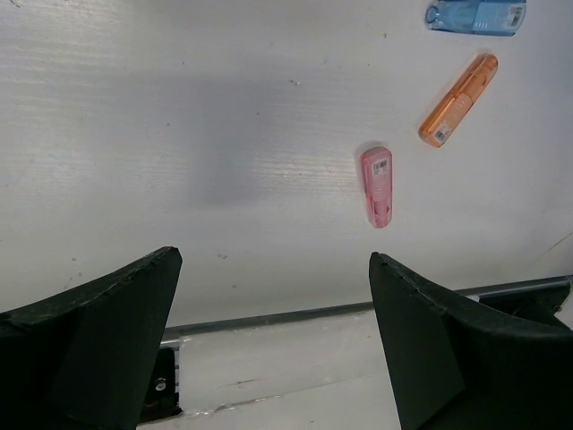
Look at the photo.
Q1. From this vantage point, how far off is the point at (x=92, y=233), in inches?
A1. About 10.5 in.

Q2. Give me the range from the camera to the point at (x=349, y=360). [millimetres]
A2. The depth is 471 mm.

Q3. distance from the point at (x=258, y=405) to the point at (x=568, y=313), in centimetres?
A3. I'd say 55.9 cm.

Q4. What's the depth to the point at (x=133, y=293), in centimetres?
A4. Roughly 10.7 cm.

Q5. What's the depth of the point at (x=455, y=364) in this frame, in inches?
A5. Approximately 2.9 in.

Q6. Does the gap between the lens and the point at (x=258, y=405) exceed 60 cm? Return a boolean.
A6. false

